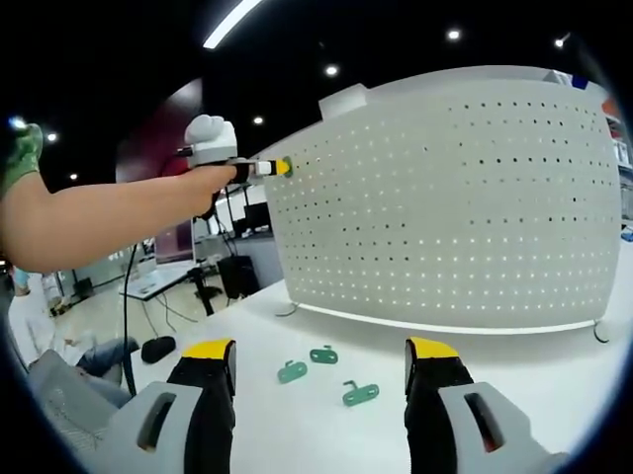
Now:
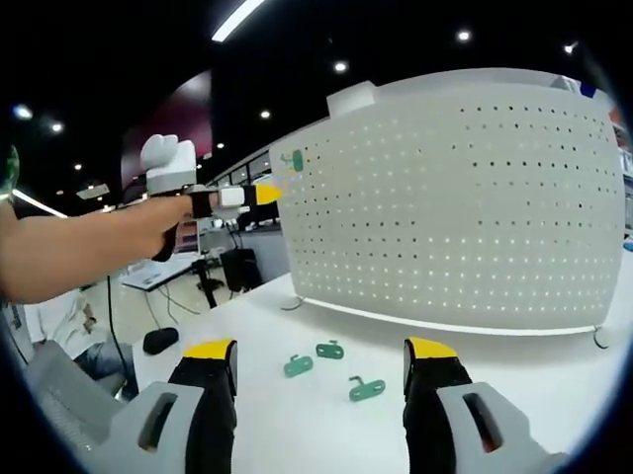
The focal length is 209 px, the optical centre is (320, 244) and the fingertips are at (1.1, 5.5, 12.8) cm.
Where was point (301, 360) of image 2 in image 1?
[295, 366]
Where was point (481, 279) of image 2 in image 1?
[474, 280]
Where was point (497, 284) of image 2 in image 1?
[491, 284]
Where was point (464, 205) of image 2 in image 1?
[456, 205]
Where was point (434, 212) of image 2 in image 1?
[426, 213]
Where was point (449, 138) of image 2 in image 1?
[440, 137]
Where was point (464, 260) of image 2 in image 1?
[456, 260]
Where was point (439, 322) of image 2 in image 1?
[433, 324]
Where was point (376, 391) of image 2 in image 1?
[370, 395]
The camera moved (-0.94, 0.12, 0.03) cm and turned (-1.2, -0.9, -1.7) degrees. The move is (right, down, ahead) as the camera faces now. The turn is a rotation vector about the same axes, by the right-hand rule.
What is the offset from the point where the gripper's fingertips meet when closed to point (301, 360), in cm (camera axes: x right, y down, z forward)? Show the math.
In image 1: (295, 366)
Lens distortion: too large to triangulate
Estimated depth ≈ 26.0 cm
Right of the camera ≈ -2.6 cm
Down from the camera ≈ 16.4 cm
From the fingertips = (right, down, depth) - fingertips = (-2.6, 16.4, 26.0) - (1.1, 5.5, 12.8) = (-3.7, 10.9, 13.2) cm
Is that point where the fingertips would close? no
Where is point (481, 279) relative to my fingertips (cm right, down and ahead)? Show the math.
In image 1: (474, 280)
Lens distortion: too large to triangulate
Estimated depth ≈ 23.2 cm
Right of the camera ≈ 23.1 cm
Down from the camera ≈ 5.2 cm
From the fingertips = (right, down, depth) - fingertips = (23.1, 5.2, 23.2) - (1.1, 5.5, 12.8) = (22.0, -0.3, 10.4) cm
Is that point where the fingertips would close? no
